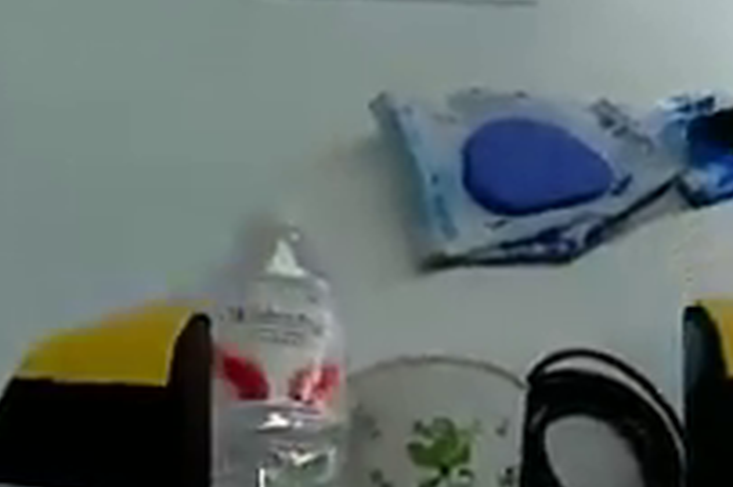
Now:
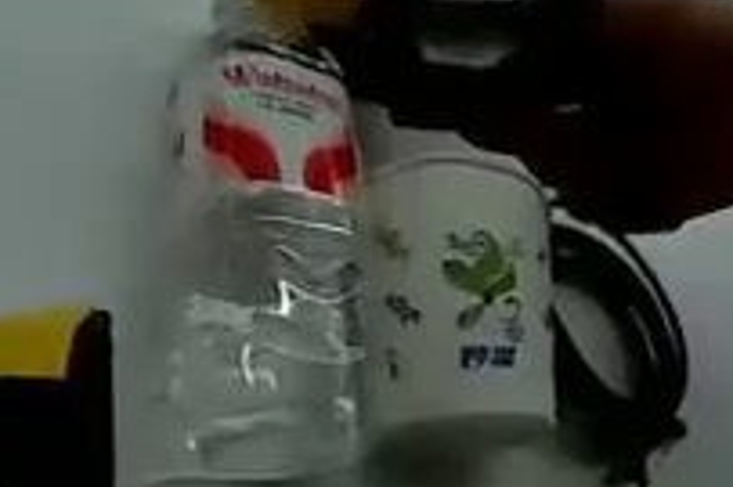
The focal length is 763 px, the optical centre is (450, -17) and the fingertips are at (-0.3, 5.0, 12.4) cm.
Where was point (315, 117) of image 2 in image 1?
[302, 342]
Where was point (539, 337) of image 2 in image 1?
out of view
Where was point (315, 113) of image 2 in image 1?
[302, 339]
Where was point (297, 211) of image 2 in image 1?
[286, 416]
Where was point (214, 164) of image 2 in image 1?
[223, 380]
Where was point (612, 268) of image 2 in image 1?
[615, 395]
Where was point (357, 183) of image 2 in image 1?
[337, 387]
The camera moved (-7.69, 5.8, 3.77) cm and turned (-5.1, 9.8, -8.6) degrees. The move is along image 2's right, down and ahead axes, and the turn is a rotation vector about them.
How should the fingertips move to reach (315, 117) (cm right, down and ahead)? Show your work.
In image 1: (302, 342)
Lens distortion: too large to triangulate
Estimated depth ≈ 21.1 cm
Right of the camera = (x - centre x) * depth / focal length = (315 - 450) * 21.1 / 763 = -3.7 cm
Down from the camera = (y - centre y) * depth / focal length = (117 - (-17)) * 21.1 / 763 = 3.7 cm
Offset = (right, down, depth) - fingertips = (-3.7, 3.7, 21.1) - (-0.3, 5.0, 12.4) = (-3.4, -1.3, 8.7) cm
Would closing now pinch that exact spot? no
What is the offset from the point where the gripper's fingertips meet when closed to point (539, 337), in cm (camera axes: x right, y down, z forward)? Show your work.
In image 1: out of view, so can't triangulate
Estimated depth ≈ 20.4 cm
Right of the camera ≈ 2.6 cm
Down from the camera ≈ 10.3 cm
Offset = (right, down, depth) - fingertips = (2.6, 10.3, 20.4) - (-0.3, 5.0, 12.4) = (2.9, 5.3, 8.0) cm
Would closing now pinch that exact spot? no
